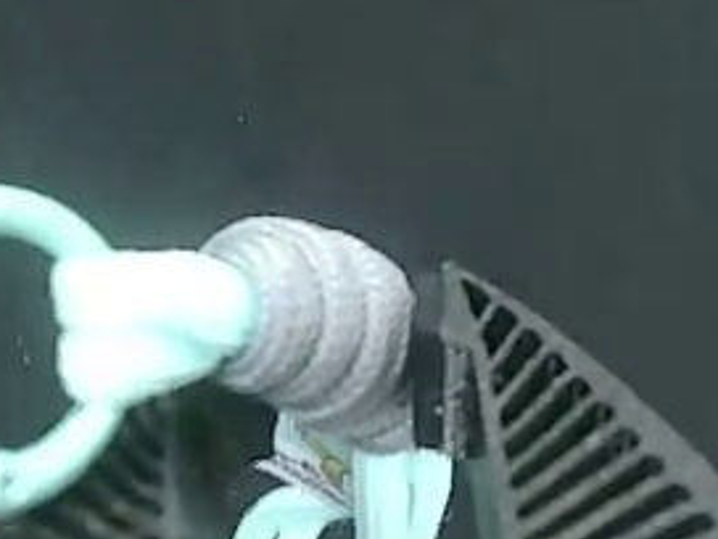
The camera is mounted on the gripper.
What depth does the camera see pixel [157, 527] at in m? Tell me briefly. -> Its depth is about 0.098m.
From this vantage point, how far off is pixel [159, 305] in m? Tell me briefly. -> Depth: 0.101m.
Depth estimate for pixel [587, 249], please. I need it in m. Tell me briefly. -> Maybe 0.323m.
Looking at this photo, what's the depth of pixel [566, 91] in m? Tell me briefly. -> Estimated at 0.335m.
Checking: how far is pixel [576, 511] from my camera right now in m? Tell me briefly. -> Estimated at 0.099m.
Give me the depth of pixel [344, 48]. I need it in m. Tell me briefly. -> Depth: 0.315m.
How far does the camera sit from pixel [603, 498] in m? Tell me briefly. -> 0.099m or so.
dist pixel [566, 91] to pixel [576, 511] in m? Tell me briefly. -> Straight line: 0.250m.
